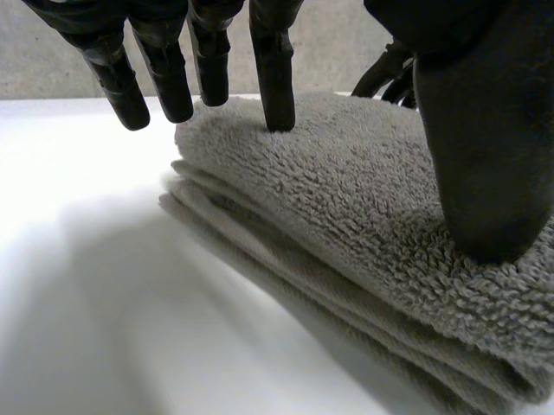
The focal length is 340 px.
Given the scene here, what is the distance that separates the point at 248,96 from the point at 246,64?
6.6 cm

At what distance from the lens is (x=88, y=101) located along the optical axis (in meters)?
0.553

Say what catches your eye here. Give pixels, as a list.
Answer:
- towel (346, 225)

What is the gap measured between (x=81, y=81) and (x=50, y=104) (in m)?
0.071

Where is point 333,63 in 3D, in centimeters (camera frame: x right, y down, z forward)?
(14.1, -37.2, 85.6)

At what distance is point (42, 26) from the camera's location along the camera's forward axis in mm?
508

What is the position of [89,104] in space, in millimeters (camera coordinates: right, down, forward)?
(-302, -171, 542)

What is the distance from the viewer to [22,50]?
1.657ft

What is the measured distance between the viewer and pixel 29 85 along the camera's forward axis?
0.525m

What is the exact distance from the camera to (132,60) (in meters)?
0.593

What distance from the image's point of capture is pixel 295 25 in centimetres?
74.6

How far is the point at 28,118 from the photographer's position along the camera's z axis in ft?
1.462

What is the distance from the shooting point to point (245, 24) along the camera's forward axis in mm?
682
